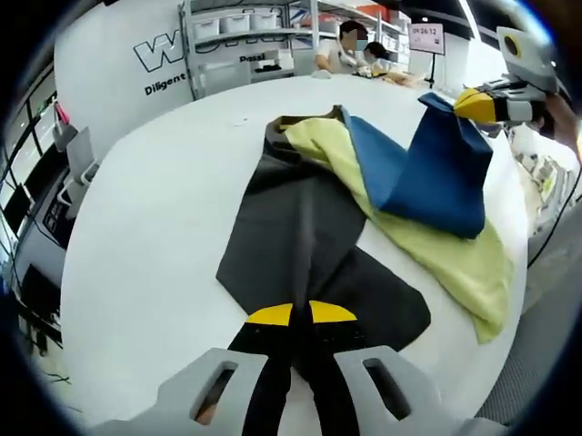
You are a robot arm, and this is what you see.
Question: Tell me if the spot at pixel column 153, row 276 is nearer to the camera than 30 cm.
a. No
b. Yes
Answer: b. Yes

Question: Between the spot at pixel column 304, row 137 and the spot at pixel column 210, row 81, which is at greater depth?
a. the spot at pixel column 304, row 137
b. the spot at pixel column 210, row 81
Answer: b. the spot at pixel column 210, row 81

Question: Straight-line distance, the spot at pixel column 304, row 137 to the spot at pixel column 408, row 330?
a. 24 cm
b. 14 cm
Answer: a. 24 cm

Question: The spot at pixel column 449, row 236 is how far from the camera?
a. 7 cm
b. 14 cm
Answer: b. 14 cm

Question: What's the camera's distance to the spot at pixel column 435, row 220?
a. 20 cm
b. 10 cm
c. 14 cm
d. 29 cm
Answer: c. 14 cm

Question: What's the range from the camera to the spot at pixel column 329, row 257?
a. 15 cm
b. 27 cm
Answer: a. 15 cm

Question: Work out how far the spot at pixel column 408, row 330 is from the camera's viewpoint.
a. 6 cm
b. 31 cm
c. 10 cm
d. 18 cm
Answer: c. 10 cm

